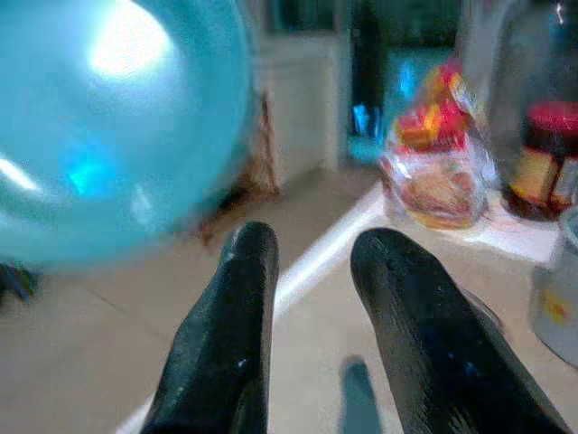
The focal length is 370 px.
**Which object lies further away from the lens, point x=305, y=409 or point x=472, y=171? Tell me briefly.**
Point x=472, y=171, I'd say.

**Compute the norm of the vector from point x=472, y=171 to point x=305, y=409. Measure in mm. Tell me briefly.**
Looks like 260 mm.

**Which one's nearer, point x=303, y=415 or point x=435, y=165? Tell me briefly.**
The nearer one is point x=303, y=415.

**How far is point x=217, y=307 from me, looking through this camera, in mm? Tell me briefly.**
Maybe 64 mm.

**How far from the camera would you say point x=446, y=134 is, in mm? Tell me briefly.**
342 mm or so.

**Estimate depth: point x=210, y=323. Measure in mm. Tell me briefly.**
Estimated at 61 mm.

